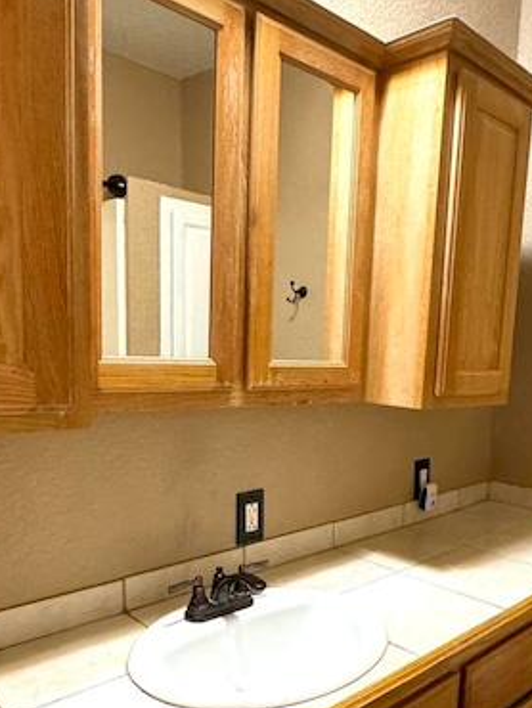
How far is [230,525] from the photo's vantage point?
146 centimetres

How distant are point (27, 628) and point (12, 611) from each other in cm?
5

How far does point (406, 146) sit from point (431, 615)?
1019 millimetres

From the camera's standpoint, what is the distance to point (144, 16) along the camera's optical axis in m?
1.19

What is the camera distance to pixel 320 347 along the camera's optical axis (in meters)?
1.45

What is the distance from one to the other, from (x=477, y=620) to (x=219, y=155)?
3.36ft

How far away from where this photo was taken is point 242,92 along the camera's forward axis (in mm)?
1279

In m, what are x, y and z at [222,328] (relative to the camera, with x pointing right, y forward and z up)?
(-0.07, 1.26, 0.04)

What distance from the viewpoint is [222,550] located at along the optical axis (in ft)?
4.75

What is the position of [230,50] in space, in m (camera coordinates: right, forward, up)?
(-0.05, 1.26, 0.53)

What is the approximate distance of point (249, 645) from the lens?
1.24 meters

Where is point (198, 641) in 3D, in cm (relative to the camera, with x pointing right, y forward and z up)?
(-13, 118, -56)

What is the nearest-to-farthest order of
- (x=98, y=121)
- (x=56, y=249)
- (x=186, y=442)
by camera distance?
(x=56, y=249)
(x=98, y=121)
(x=186, y=442)

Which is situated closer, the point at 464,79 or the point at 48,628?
the point at 48,628

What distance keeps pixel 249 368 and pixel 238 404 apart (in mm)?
75

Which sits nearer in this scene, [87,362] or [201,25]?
[87,362]

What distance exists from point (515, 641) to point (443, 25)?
1283mm

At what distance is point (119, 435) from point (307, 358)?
0.42 meters

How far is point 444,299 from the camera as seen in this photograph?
1.47 metres

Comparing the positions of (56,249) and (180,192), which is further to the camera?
(180,192)

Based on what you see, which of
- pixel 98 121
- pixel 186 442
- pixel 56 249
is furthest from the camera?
pixel 186 442

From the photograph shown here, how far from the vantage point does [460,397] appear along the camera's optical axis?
5.14ft

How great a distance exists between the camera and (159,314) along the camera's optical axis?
3.96 ft
